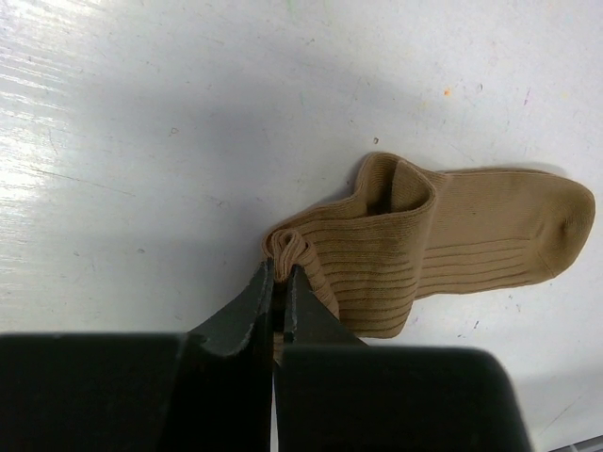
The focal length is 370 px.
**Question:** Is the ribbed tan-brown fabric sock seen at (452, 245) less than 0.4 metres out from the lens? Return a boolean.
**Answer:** True

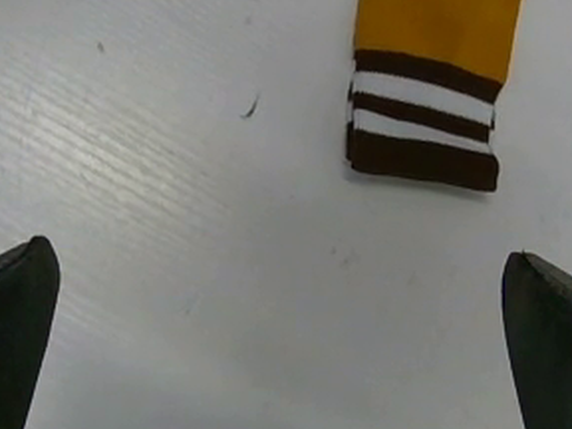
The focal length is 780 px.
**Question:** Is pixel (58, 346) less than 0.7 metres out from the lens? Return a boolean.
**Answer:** True

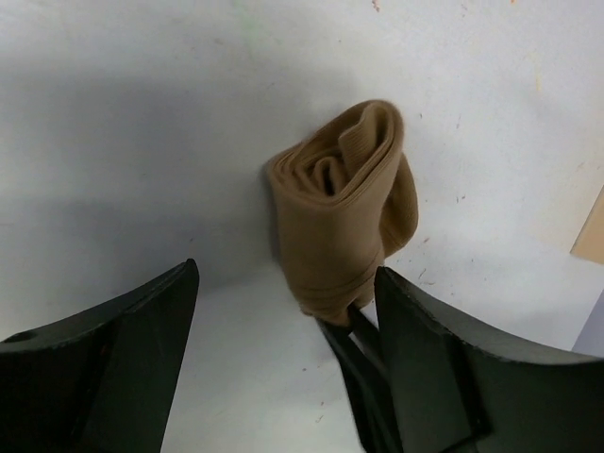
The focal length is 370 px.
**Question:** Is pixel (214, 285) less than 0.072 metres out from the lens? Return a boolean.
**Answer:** False

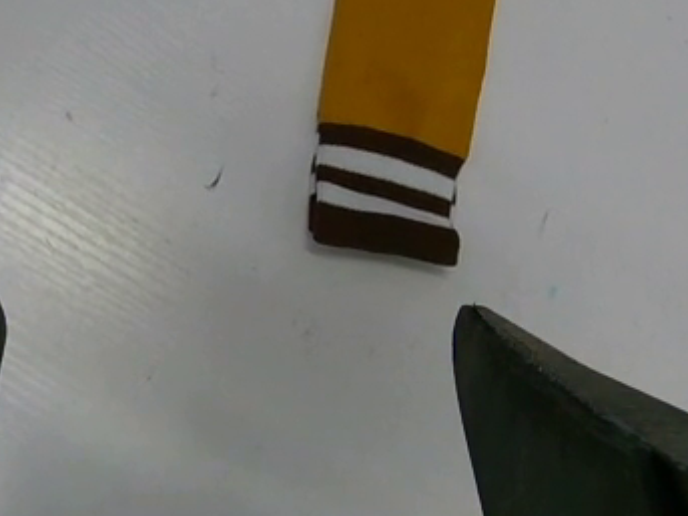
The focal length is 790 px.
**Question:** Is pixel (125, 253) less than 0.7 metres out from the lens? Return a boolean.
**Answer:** True

